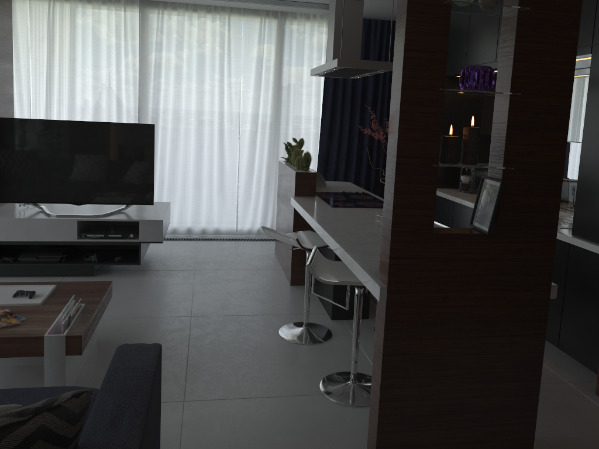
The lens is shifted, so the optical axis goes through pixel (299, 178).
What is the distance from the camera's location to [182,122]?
5752 mm

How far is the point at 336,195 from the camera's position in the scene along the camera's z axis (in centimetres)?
438

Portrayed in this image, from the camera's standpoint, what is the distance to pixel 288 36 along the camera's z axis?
229 inches

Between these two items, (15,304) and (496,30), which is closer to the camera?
(15,304)

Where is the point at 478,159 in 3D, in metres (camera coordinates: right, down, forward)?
(1.83, -0.19, 5.26)

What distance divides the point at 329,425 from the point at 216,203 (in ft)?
12.5

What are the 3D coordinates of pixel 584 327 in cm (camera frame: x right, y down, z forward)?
(170, 89, 307)

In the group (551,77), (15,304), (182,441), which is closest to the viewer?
(551,77)

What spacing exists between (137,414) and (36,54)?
4898 millimetres

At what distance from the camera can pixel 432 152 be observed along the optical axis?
2010mm

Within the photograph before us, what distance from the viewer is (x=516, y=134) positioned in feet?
6.77

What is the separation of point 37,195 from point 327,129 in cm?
308

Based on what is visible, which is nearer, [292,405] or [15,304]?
[292,405]

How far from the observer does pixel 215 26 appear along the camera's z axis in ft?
18.6

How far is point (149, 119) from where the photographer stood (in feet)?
18.7

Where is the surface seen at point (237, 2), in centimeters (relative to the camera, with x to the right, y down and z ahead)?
(-64, -182, 535)

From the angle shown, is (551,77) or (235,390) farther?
(235,390)

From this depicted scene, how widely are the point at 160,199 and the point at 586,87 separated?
14.0 ft

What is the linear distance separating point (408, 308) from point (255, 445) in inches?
35.3

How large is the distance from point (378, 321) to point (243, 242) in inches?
146

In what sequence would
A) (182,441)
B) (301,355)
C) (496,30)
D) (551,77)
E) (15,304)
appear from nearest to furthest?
(551,77) → (182,441) → (15,304) → (301,355) → (496,30)

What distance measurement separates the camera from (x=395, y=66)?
202cm

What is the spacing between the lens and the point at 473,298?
2120 millimetres
